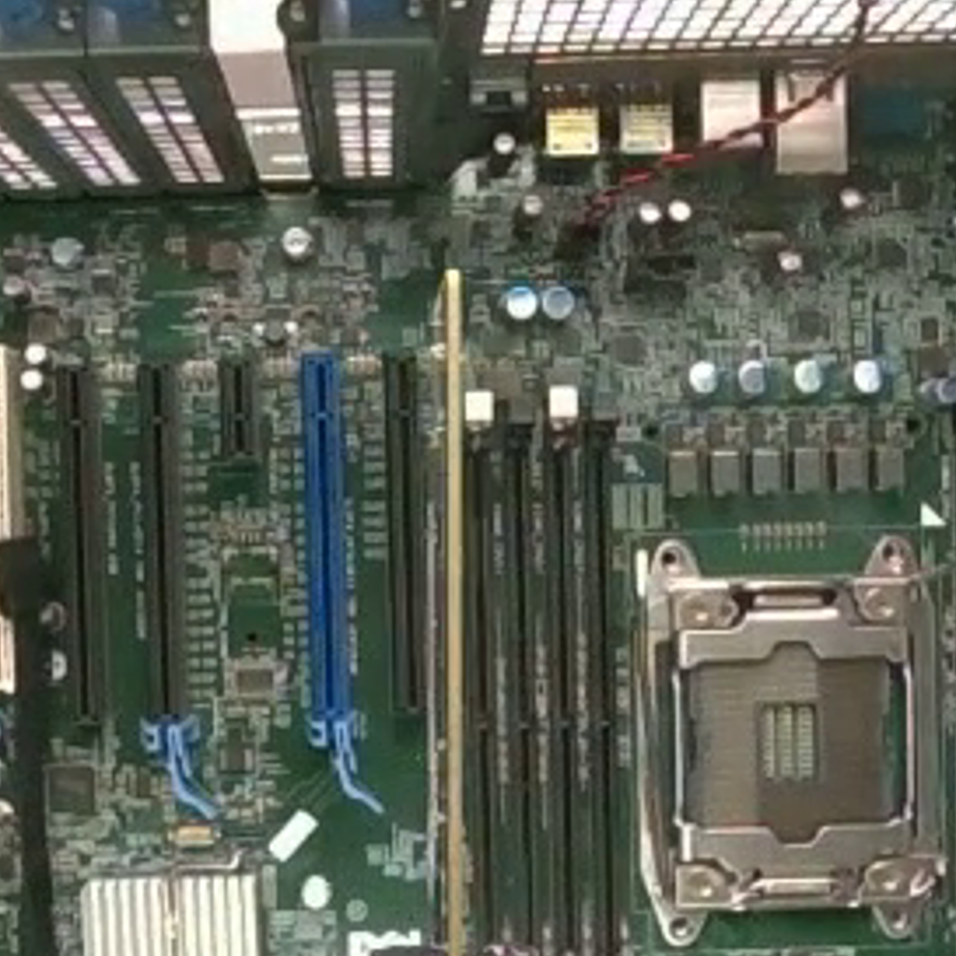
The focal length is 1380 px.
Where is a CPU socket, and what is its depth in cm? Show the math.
Location: (789, 719)
Endpoints: (785, 580), (792, 909)
Span in the image = √((792 - 785)² + (909 - 580)²) = 329 px
True span ≈ 8.4 cm
Distance = focal length × true span / span in the image = 1380 × 8.4 / 329 = 35.2 cm
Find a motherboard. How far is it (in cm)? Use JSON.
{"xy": [744, 449], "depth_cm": 35.1}
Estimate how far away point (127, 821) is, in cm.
35.5
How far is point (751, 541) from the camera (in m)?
0.352
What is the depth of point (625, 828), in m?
0.353
